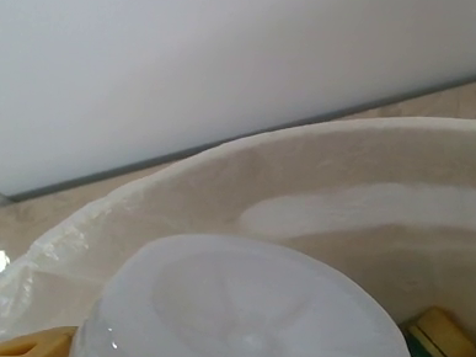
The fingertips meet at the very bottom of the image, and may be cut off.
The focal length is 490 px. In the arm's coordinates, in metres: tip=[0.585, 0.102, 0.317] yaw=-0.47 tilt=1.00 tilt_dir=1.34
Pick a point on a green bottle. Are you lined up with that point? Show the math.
Green bottle: at (442, 350)
Where the gripper would land, going straight down: (286, 350)
Offset right in the picture ≈ 0.019 m
Offset up in the picture ≈ 0.021 m
Picture right, in the arm's axes = (cos(yaw), sin(yaw)) = (cos(-0.47), sin(-0.47)) = (0.892, -0.453)
Picture up, in the arm's axes = (-sin(yaw), cos(yaw)) = (0.453, 0.892)
Move = offset right × picture right + offset up × picture up = 0.019 × (0.892, -0.453) + 0.021 × (0.453, 0.892) = (0.026, 0.010) m
Target = tip + move = (0.585, 0.102) + (0.026, 0.010) = (0.611, 0.112) m
Length of the move = √(0.026² + 0.010²) = 0.028 m
Lined up (within 0.02 m)? 0.028 ≥ 0.02, so no
